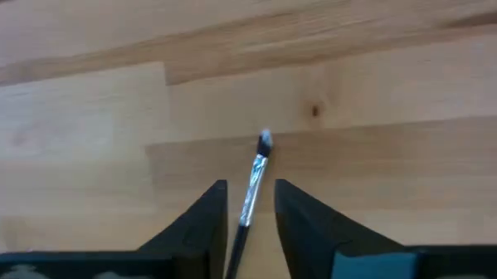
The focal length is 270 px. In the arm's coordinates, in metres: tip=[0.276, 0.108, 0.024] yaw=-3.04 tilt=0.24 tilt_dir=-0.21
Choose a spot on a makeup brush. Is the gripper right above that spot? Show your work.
Makeup brush: at (252, 178)
Going straight down, the gripper lands at: (265, 162)
Error right in the picture ≈ -0.006 m
Error up in the picture ≈ -0.010 m
Picture right, in the arm's axes = (cos(yaw), sin(yaw)) = (cos(-3.04), sin(-3.04)) = (-0.995, -0.101)
Picture up, in the arm's axes = (-sin(yaw), cos(yaw)) = (0.101, -0.995)
Move = error right * picture right + error up * picture up = -0.006 * (-0.995, -0.101) + (-0.010) * (0.101, -0.995) = (0.005, 0.011) m
New position = tip + move = (0.276, 0.108) + (0.005, 0.011) = (0.281, 0.119) m
Distance to move = sqrt(0.005^2 + 0.011^2) = 0.012 m
Lined up (within 0.02 m)? 0.012 < 0.02, so yes
